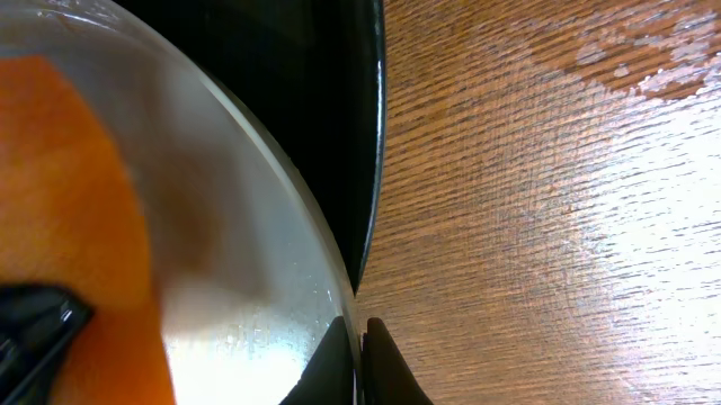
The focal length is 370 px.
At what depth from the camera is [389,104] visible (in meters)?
0.10

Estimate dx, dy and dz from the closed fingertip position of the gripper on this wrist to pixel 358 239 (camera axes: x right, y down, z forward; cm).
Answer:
(0.1, -2.4, 1.3)

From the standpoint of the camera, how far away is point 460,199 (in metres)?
0.10

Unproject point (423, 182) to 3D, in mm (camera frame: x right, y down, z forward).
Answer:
(19, -5, 105)

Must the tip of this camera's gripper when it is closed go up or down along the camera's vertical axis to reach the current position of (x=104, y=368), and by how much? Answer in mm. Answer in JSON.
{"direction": "down", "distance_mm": 29}

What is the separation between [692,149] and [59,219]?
7.43 inches

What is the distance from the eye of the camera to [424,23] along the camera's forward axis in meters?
0.09

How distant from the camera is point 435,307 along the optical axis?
4.82 inches

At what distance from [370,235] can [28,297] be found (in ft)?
0.44

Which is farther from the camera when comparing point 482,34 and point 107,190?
point 107,190

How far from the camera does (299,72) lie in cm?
9.8

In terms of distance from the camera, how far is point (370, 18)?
0.283 feet

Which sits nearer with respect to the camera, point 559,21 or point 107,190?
point 559,21

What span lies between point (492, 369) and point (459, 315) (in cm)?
2.7

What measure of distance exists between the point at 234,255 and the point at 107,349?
0.242ft

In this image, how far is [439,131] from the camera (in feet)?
0.32

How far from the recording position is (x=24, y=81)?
0.11 metres

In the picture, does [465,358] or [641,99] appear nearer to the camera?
[641,99]

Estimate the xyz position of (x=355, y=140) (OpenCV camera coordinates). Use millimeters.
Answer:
(0, -17, 101)

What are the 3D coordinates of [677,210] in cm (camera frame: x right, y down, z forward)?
(8.4, 0.3, 9.5)

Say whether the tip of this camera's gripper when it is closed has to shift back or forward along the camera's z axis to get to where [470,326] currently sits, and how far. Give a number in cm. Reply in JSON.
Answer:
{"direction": "forward", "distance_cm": 2.8}

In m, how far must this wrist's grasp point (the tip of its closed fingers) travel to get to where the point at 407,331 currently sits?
0.04

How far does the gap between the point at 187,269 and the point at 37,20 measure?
0.08 m

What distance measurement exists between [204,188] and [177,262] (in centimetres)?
3.0

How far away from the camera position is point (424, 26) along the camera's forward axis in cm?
8.9
